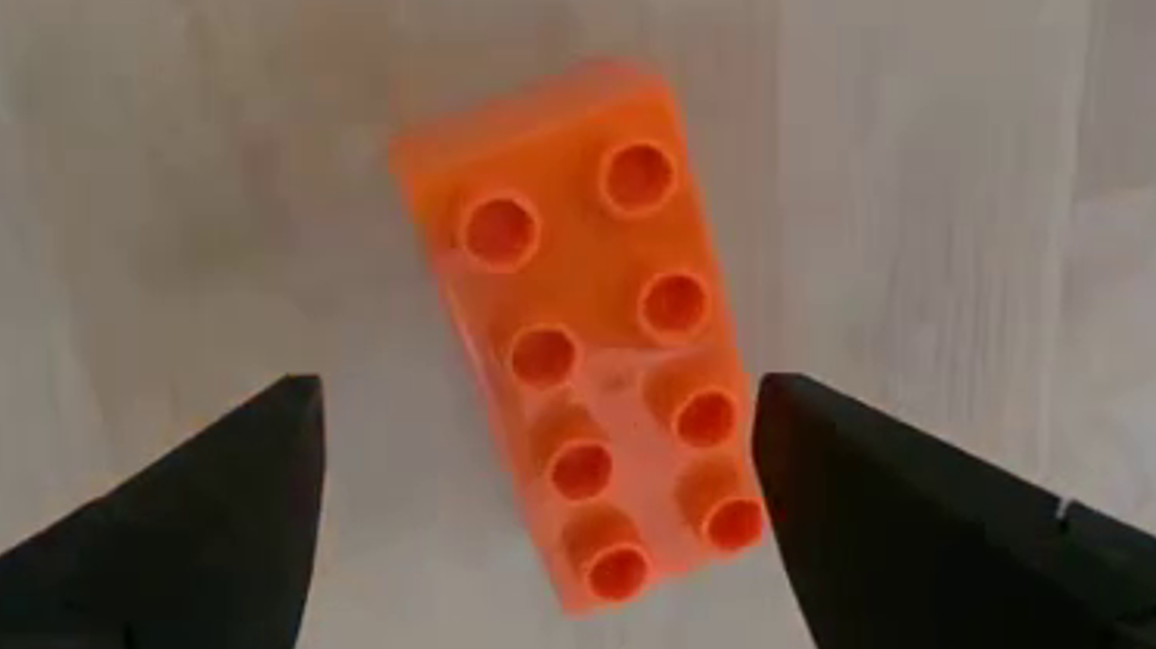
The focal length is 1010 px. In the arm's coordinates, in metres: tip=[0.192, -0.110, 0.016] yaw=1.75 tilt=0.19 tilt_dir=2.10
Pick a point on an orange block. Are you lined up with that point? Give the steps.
Orange block: at (601, 374)
Spot straight below the gripper: (534, 398)
Gap right in the picture ≈ 0.009 m
Gap up in the picture ≈ 0.003 m
Picture right, in the arm's axes = (cos(yaw), sin(yaw)) = (cos(1.75), sin(1.75)) = (-0.178, 0.984)
Picture up, in the arm's axes = (-sin(yaw), cos(yaw)) = (-0.984, -0.178)
Move = gap right × picture right + gap up × picture up = 0.009 × (-0.178, 0.984) + 0.003 × (-0.984, -0.178) = (-0.005, 0.008) m
Goal = tip + move = (0.192, -0.110) + (-0.005, 0.008) = (0.187, -0.102) m
Length of the move = √((-0.005)² + 0.008²) = 0.009 m
Lined up (within 0.02 m)? 0.009 < 0.02, so yes
